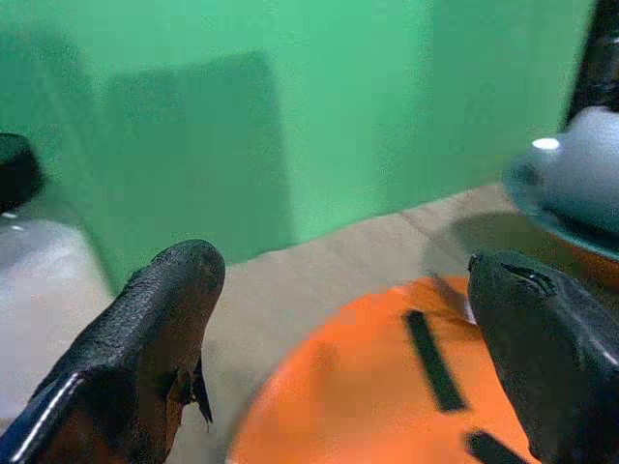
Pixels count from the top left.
I'd like the distance from the camera to the surface at (x=349, y=369). 257 millimeters
Say the depth of the surface at (x=412, y=250). 377 millimeters
Along the viewing direction, how far away is the surface at (x=126, y=369)? 60 millimeters
Along the viewing direction, how far away is the surface at (x=272, y=335)? 299 millimeters
